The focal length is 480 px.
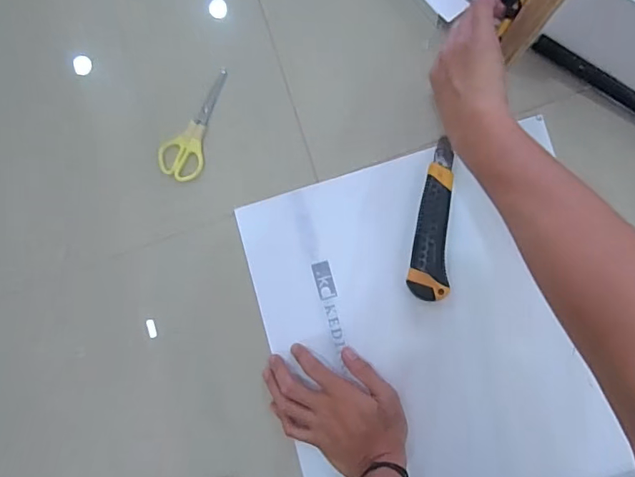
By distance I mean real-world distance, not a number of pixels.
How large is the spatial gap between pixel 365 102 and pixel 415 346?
0.259m

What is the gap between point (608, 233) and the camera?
9.45 inches

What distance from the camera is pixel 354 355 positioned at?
0.470 m

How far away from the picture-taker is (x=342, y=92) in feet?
1.672

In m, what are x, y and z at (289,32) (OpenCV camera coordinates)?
(-0.030, -0.224, 0.522)

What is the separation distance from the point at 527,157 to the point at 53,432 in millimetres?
705

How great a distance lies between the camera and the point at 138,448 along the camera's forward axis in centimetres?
74.5

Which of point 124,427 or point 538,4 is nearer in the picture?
point 538,4

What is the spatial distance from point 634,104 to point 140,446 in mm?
785

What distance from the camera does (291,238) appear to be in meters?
0.507

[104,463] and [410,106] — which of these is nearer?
[410,106]

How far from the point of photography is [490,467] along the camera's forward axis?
452 mm

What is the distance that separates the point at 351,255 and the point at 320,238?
0.123 ft

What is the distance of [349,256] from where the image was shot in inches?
19.50

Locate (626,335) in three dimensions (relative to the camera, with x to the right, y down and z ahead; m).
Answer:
(0.139, 0.044, 0.205)

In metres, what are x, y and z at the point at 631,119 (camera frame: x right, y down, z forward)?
(0.299, -0.114, 0.433)

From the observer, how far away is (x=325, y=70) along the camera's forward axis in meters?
0.514

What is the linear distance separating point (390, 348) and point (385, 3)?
362mm

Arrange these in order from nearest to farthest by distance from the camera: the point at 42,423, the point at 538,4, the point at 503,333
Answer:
the point at 538,4, the point at 503,333, the point at 42,423

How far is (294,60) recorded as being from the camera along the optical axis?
52.0 centimetres

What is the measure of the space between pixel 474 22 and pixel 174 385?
2.284 feet

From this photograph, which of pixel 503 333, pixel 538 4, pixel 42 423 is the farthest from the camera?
pixel 42 423
